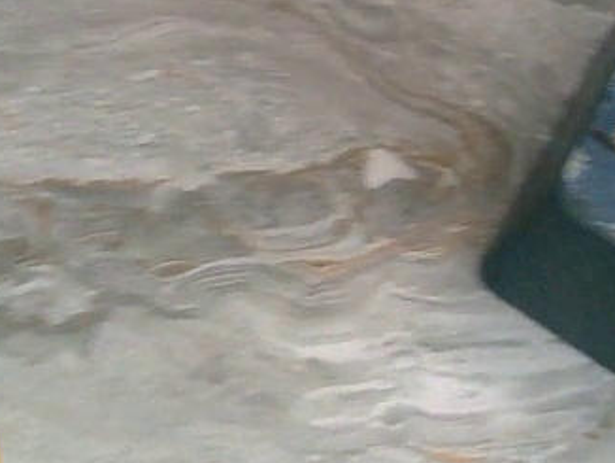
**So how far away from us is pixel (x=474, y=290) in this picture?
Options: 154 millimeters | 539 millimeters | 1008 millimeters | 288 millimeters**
288 millimeters

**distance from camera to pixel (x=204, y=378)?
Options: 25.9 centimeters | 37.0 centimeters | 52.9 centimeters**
25.9 centimeters

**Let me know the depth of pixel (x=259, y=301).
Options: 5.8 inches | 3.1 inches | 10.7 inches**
10.7 inches

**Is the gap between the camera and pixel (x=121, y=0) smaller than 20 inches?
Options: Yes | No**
Yes

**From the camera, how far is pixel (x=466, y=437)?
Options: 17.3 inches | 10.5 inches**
10.5 inches

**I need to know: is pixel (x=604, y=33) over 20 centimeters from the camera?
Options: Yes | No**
Yes

